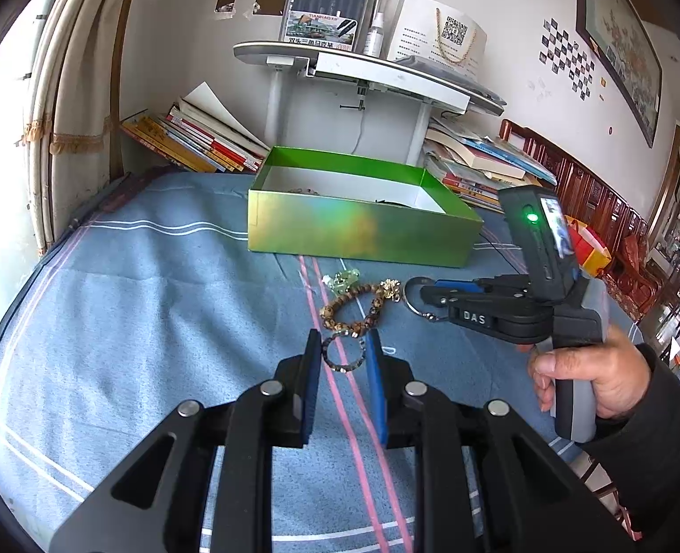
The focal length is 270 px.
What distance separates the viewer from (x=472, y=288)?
24.4 centimetres

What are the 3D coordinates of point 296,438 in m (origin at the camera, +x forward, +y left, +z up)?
(0.063, 0.012, -0.043)

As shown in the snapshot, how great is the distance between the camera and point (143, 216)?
30.3 cm

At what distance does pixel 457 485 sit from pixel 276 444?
1.92 inches

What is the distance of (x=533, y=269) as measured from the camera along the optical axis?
0.469ft

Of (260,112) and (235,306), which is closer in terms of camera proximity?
(235,306)

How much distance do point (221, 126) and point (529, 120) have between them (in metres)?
0.934

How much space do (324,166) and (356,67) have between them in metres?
0.180

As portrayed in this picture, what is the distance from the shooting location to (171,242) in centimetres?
27.4

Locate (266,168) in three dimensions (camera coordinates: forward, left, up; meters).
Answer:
(0.359, 0.105, 0.154)

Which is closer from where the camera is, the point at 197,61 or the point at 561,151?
the point at 197,61

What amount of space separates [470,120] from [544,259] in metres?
0.705

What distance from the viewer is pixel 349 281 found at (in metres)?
0.259

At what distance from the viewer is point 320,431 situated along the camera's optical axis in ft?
0.506

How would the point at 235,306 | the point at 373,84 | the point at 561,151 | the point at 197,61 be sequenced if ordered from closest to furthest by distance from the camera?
1. the point at 235,306
2. the point at 373,84
3. the point at 197,61
4. the point at 561,151

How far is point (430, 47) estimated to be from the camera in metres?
0.390

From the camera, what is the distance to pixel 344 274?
0.272 metres

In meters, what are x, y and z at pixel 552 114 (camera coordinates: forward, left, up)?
(0.638, -0.789, 0.591)

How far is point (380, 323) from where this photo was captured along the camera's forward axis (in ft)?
0.796

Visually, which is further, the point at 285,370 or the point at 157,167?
the point at 157,167

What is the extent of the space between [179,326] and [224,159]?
0.365 m

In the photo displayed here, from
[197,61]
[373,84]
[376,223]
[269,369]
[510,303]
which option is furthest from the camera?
[197,61]

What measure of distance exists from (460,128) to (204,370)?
0.588 meters
